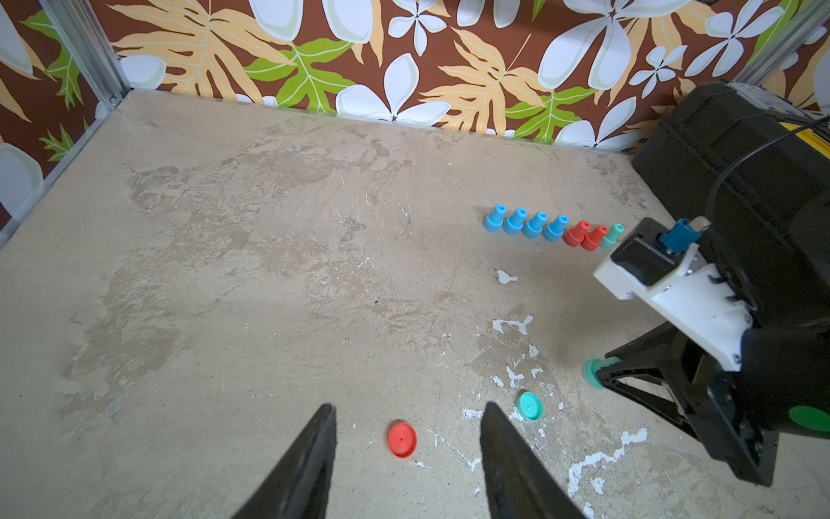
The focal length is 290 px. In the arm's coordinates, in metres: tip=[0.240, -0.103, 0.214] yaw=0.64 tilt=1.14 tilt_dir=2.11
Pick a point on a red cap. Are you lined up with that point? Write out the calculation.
Red cap: at (402, 437)
Spot straight below the gripper: (361, 468)
Gap right in the image: about 0.035 m
Gap up in the image: about 0.024 m
Image right, in the arm's axes = (cos(yaw), sin(yaw)) = (cos(0.64), sin(0.64)) = (0.802, 0.597)
Image up, in the arm's axes = (-sin(yaw), cos(yaw)) = (-0.597, 0.802)
Move = gap right * image right + gap up * image up = 0.035 * (0.802, 0.597) + 0.024 * (-0.597, 0.802) = (0.014, 0.040) m
New position = tip + move = (0.240, -0.103) + (0.014, 0.040) = (0.254, -0.063) m
Distance to move = sqrt(0.014^2 + 0.040^2) = 0.042 m
Lined up (within 0.02 m)? 0.042 >= 0.02, so no
